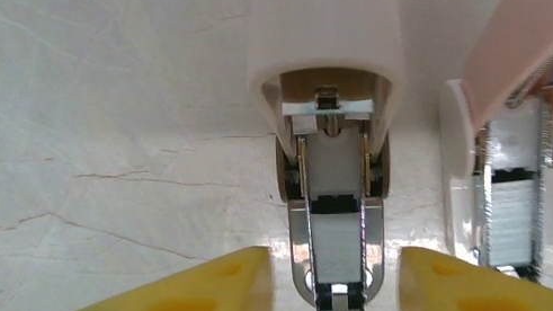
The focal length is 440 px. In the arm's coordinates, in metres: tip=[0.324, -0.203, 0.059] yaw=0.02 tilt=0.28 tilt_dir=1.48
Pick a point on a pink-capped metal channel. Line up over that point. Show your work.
Pink-capped metal channel: at (331, 192)
Going straight down, the gripper lands at: (333, 227)
Gap right in the image ≈ -0.001 m
Gap up in the image ≈ 0.009 m
Image right, in the arm's axes = (cos(yaw), sin(yaw)) = (cos(0.02), sin(0.02)) = (1.000, 0.020)
Image up, in the arm's axes = (-sin(yaw), cos(yaw)) = (-0.020, 1.000)
Move = gap right × image right + gap up × image up = -0.001 × (1.000, 0.020) + 0.009 × (-0.020, 1.000) = (-0.001, 0.009) m
Goal = tip + move = (0.324, -0.203) + (-0.001, 0.009) = (0.323, -0.194) m
Length of the move = √((-0.001)² + 0.009²) = 0.009 m
Already lined up (within 0.02 m)? 0.009 < 0.02, so yes
